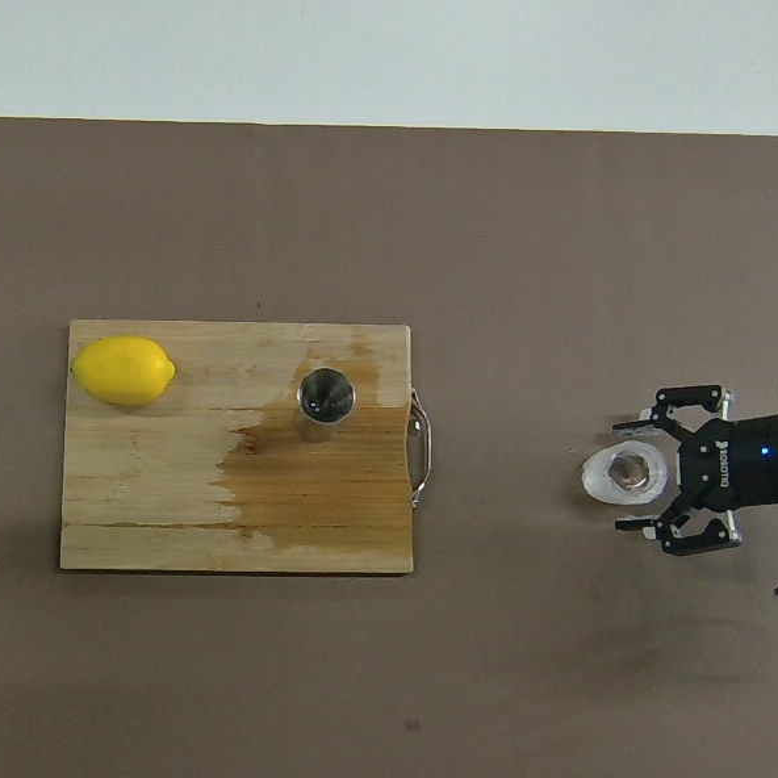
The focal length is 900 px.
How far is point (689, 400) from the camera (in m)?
0.813
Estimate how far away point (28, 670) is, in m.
0.852
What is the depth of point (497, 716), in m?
0.853
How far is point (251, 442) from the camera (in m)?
0.870
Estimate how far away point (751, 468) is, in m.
0.745
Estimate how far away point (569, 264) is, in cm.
92.2
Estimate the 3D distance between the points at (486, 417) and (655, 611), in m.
0.245
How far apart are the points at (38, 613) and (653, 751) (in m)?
0.598
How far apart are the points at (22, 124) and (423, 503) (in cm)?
56.5
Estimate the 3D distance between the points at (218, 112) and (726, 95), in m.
0.532
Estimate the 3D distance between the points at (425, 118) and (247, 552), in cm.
48.7
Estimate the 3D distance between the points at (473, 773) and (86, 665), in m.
0.380
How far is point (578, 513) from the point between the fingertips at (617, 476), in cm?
5.0
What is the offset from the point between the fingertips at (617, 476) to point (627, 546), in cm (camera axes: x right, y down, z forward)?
1.5, 6.8, 1.1
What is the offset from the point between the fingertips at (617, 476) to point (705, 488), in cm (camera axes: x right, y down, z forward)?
4.7, 1.0, -7.5
